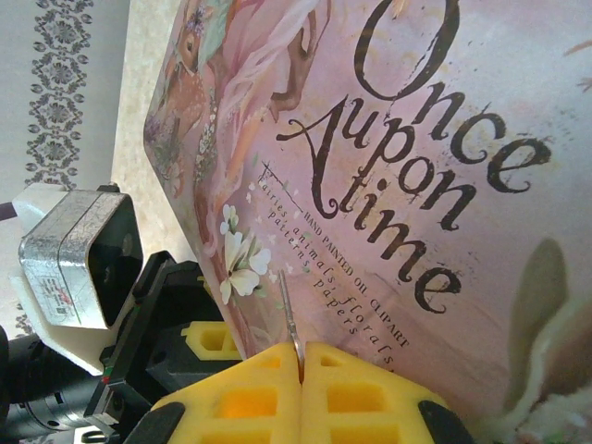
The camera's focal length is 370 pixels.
How far back from the lens is the key at <290, 314>? Roughly is fine. Don't use digits.
Eleven centimetres

How much greater is the camera distance to the spot at <203, 375> than to the box cover at <416, 166>? Roughly is fine. Don't use digits.
Six centimetres

is the camera less than 6 centimetres away from the spot at <194, 217>
No

Which one is farther, camera-wise: the spot at <137, 199> or the spot at <240, 374>?
The spot at <137, 199>

What is the distance between the camera and the spot at <230, 204>? Roughly is fine. Don't use digits.
Thirteen centimetres

Depth to the spot at <326, 147>, please. Roughly is fine. Don't use digits.
Ten centimetres

